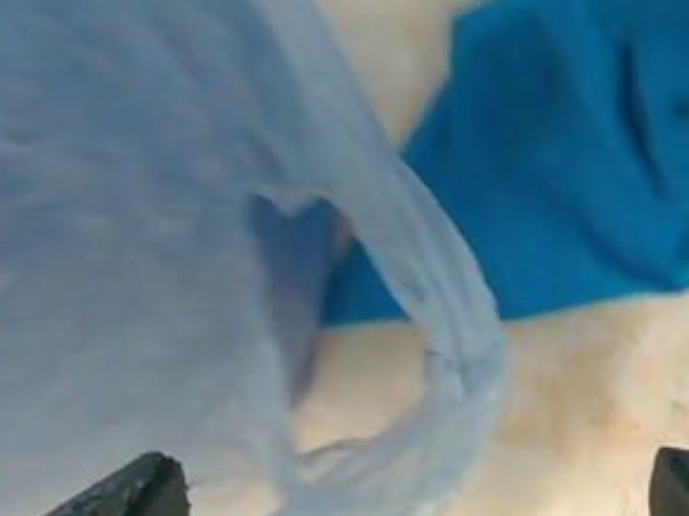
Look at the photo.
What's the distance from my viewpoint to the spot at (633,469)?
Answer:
roughly 34.7 cm
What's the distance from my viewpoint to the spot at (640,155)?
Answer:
roughly 32.7 cm
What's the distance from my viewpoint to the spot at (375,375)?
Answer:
roughly 38.2 cm
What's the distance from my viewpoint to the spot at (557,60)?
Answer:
roughly 33.9 cm
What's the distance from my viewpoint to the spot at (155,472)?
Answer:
roughly 13.3 cm
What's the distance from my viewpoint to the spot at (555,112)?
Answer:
roughly 34.8 cm
